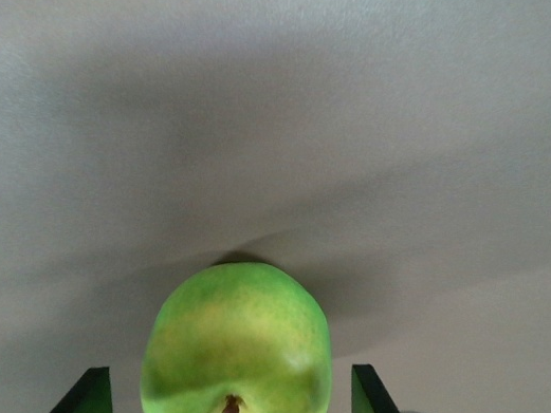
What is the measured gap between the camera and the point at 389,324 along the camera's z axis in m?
0.213

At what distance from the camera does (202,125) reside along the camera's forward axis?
171mm

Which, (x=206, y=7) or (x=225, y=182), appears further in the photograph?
(x=225, y=182)

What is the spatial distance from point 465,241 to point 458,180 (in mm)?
32

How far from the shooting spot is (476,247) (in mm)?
195

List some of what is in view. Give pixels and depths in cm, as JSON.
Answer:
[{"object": "apple", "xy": [236, 375], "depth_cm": 14.0}]

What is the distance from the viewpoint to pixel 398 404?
23.7cm

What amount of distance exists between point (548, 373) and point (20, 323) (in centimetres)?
29.1

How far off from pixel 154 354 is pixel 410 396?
6.26 inches

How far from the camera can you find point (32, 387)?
230 mm

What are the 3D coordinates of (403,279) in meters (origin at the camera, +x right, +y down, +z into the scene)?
(0.063, 0.036, 0.202)

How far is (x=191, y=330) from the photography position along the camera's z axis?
0.148 meters

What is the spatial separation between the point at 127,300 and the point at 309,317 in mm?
100

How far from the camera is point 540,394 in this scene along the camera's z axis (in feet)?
0.766

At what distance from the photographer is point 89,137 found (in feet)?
0.567

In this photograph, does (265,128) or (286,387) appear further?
(265,128)

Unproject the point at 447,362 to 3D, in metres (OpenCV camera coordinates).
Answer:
(0.095, 0.086, 0.224)

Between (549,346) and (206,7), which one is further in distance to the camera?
(549,346)
